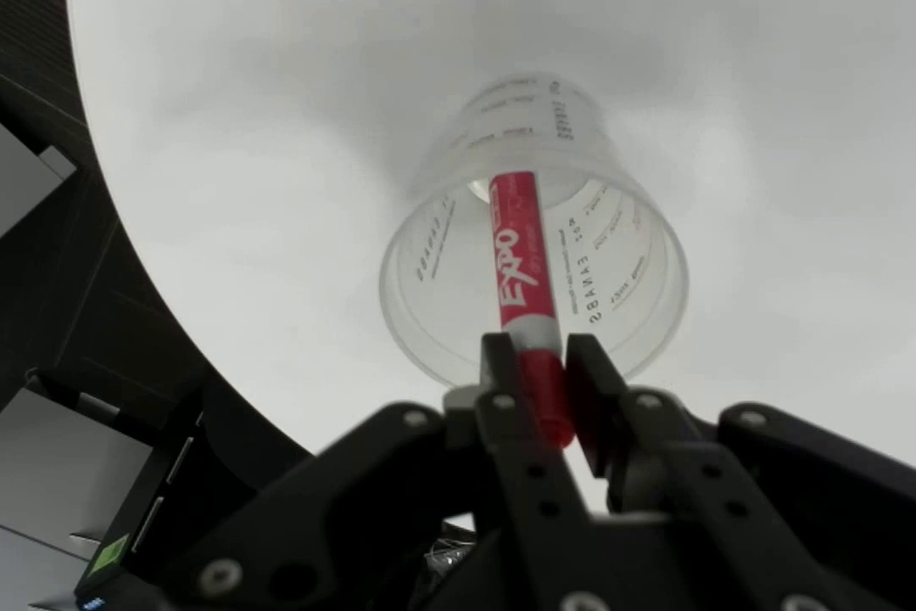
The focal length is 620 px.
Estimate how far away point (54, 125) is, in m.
1.019
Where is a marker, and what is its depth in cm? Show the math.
Location: (524, 254)
Edge pixels: (500, 316), (554, 307)
Size in the image = sqrt((554 - 500)**2 + (316 - 307)**2) = 55 px
Physical size ~ 1.6 cm
Distance from the camera = focal length * physical size / size in the image = 620 * 1.6 / 55 = 18.0 cm
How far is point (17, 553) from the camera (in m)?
1.220
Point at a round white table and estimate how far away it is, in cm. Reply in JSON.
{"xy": [258, 254], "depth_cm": 32.5}
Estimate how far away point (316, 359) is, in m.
0.375
